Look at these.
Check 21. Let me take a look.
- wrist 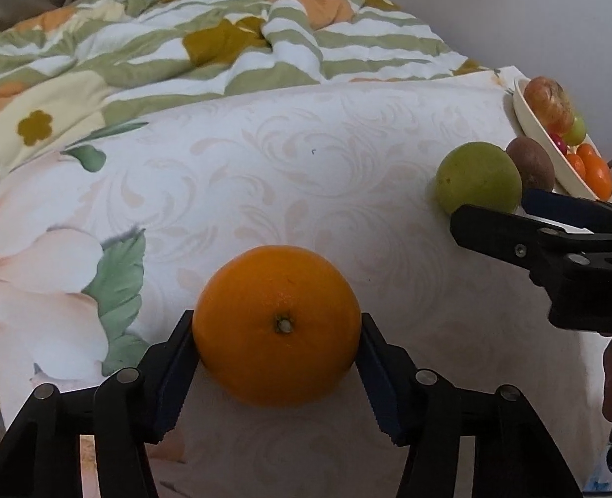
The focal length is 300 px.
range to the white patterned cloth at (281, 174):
16 centimetres
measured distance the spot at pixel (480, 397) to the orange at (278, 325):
6 centimetres
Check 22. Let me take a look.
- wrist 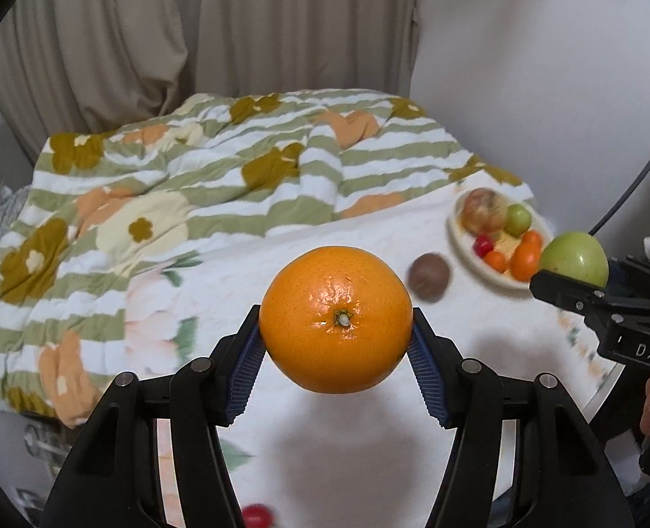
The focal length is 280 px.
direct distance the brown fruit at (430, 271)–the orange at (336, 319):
25 centimetres
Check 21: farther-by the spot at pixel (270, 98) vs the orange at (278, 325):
11 centimetres
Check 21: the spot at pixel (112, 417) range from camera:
5 centimetres
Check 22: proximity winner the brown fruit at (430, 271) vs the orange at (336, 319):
the orange
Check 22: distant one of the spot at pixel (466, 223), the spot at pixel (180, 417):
the spot at pixel (466, 223)
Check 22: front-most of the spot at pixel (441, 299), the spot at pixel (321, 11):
the spot at pixel (441, 299)
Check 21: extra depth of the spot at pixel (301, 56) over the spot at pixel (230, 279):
32 centimetres
